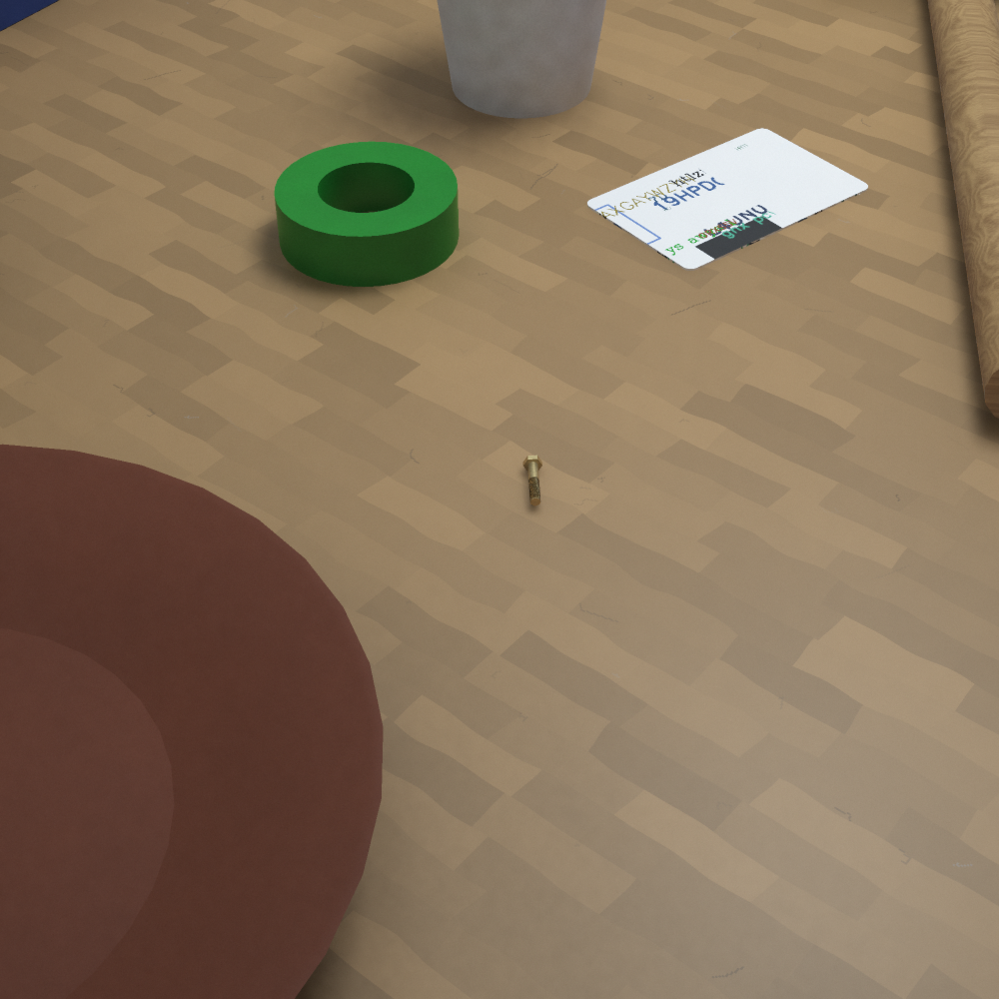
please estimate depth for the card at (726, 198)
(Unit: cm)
I'd estimate 57.6 centimetres.
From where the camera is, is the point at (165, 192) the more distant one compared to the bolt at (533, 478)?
yes
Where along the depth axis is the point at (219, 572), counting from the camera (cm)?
Roughly 41.3 centimetres.
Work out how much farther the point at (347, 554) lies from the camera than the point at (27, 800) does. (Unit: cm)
By about 6.6 centimetres.
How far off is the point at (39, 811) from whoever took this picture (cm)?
It's about 37.4 centimetres away.
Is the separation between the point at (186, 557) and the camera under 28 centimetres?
no
